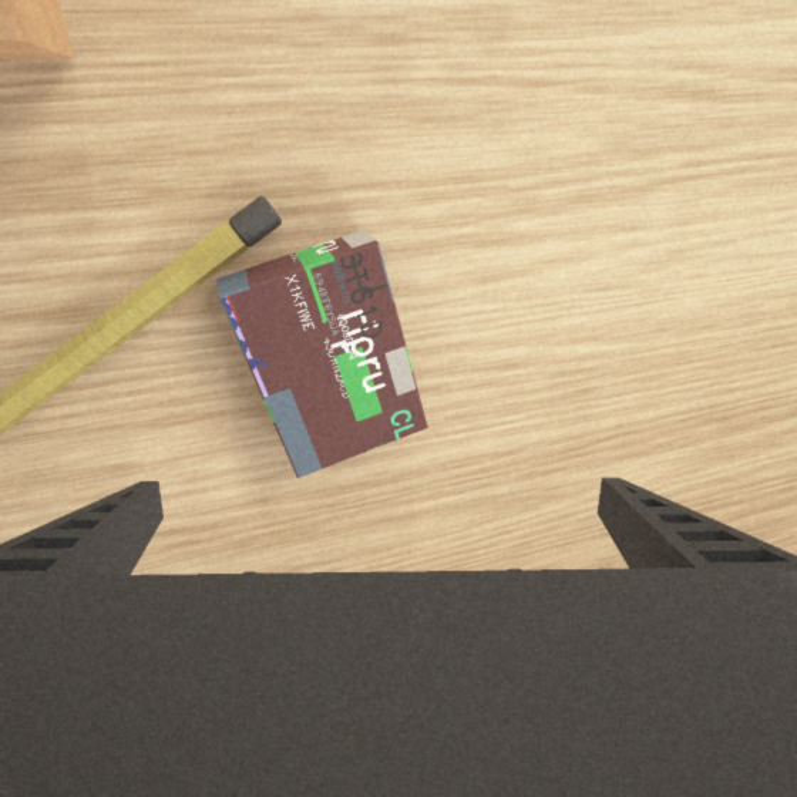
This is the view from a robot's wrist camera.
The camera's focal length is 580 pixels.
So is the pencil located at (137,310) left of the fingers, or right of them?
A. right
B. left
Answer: B
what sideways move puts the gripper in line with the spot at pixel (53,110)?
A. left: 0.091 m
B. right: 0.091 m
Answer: A
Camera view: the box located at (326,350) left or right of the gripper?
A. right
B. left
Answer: B
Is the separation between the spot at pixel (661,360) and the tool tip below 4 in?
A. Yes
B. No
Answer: B
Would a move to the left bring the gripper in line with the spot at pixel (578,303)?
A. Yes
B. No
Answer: B
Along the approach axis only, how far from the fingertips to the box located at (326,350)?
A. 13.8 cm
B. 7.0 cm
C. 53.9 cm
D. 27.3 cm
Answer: B
